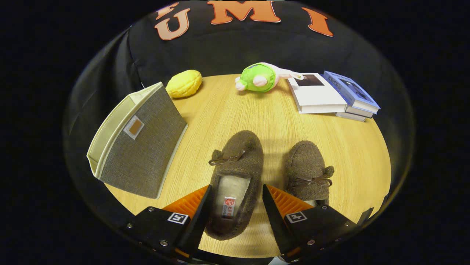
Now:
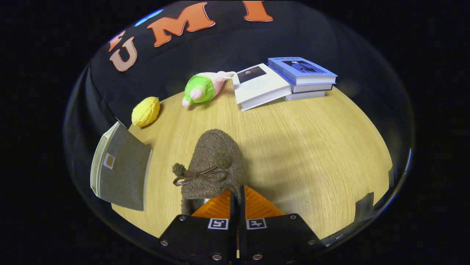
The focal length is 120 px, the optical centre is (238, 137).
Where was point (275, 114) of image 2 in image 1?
[328, 125]
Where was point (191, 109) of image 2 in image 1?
[241, 95]
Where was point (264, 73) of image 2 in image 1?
[321, 84]
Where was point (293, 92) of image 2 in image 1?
[345, 111]
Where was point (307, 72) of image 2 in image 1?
[361, 98]
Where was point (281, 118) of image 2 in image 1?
[333, 130]
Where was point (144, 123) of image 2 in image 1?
[180, 94]
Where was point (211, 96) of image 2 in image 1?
[268, 89]
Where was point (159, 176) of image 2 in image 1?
[193, 161]
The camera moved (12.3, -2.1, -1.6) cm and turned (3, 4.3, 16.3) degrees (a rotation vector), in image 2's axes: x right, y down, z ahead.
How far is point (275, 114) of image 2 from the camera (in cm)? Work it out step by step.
Same point in image 1: (328, 125)
Lens distortion: too large to triangulate
Depth ≈ 32.3 cm
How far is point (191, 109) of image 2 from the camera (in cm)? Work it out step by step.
Same point in image 1: (241, 95)
Lens distortion: too large to triangulate
Depth ≈ 44.4 cm
